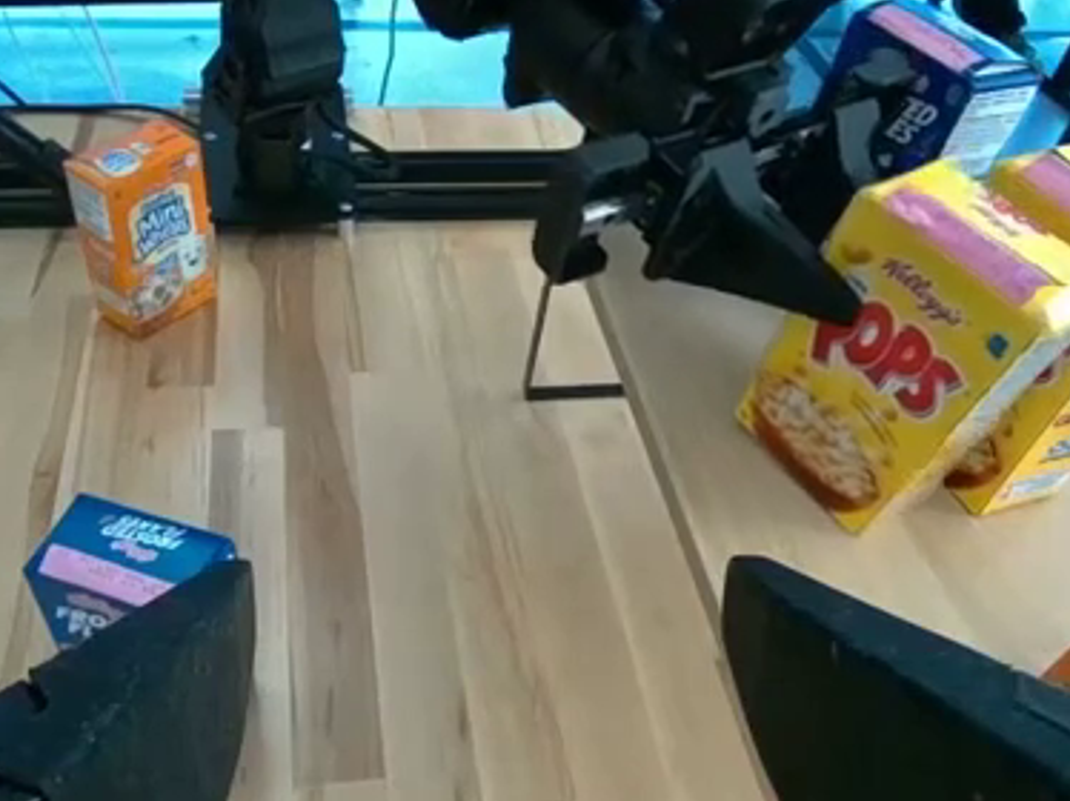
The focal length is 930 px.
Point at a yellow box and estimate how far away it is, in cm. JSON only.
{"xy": [882, 393], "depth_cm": 33.1}
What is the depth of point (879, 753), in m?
0.076
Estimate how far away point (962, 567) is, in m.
0.355
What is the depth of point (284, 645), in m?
0.482
